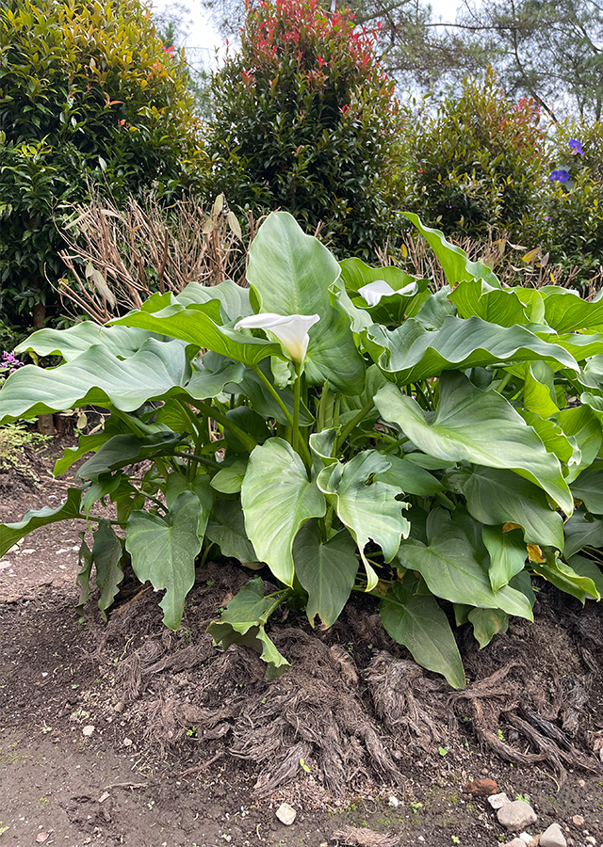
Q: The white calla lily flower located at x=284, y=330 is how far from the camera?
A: approx. 1161 mm
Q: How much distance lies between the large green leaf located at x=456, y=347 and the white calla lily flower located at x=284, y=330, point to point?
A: approx. 296 mm
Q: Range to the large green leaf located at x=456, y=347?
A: approx. 1223 mm
